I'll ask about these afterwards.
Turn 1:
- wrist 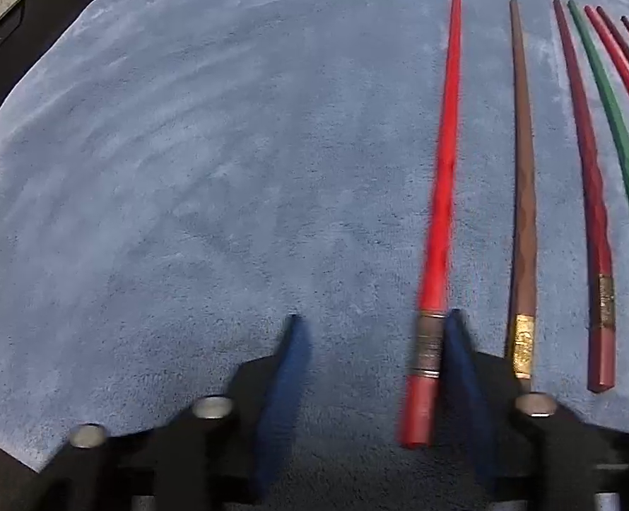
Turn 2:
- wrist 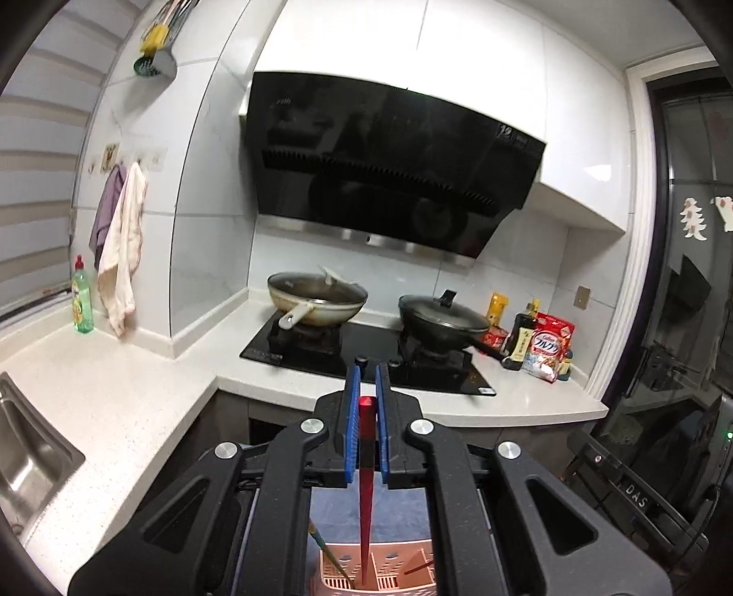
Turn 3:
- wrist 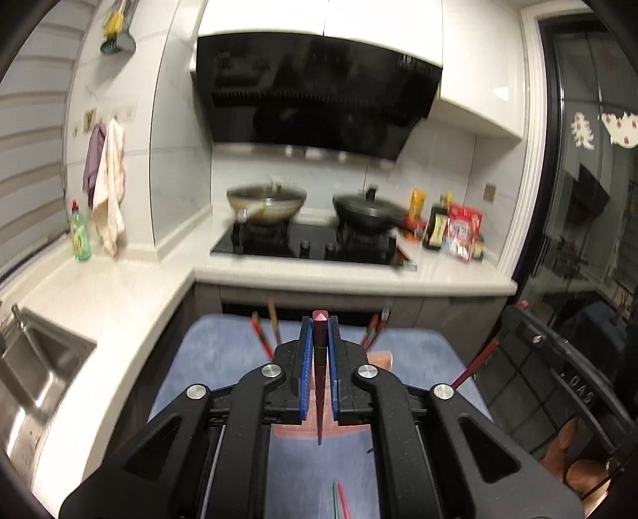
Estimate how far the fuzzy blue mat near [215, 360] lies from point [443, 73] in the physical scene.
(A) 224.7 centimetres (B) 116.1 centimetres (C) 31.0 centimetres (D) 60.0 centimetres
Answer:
B
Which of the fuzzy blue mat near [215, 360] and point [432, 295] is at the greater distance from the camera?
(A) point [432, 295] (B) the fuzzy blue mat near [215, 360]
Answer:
A
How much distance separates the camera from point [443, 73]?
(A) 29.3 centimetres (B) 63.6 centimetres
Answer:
B
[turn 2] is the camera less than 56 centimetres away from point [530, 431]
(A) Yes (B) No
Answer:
B
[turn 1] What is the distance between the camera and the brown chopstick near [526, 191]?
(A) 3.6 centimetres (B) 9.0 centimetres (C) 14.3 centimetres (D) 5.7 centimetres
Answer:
C
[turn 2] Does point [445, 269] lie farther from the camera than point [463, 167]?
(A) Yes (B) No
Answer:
A
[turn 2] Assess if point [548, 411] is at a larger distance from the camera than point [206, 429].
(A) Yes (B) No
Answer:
A
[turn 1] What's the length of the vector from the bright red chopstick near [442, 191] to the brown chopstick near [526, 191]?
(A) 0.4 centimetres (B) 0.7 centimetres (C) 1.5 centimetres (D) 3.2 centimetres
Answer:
D
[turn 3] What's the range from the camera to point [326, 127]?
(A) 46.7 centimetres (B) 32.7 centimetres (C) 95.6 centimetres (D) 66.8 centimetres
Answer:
C
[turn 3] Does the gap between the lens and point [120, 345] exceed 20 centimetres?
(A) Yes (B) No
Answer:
A
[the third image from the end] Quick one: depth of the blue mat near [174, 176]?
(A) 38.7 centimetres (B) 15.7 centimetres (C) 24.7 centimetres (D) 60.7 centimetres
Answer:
B
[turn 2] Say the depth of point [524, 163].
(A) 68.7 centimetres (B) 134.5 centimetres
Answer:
A
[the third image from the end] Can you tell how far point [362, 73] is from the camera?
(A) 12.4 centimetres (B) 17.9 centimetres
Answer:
B
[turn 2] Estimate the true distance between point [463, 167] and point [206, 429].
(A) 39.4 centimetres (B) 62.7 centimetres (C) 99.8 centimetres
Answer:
C
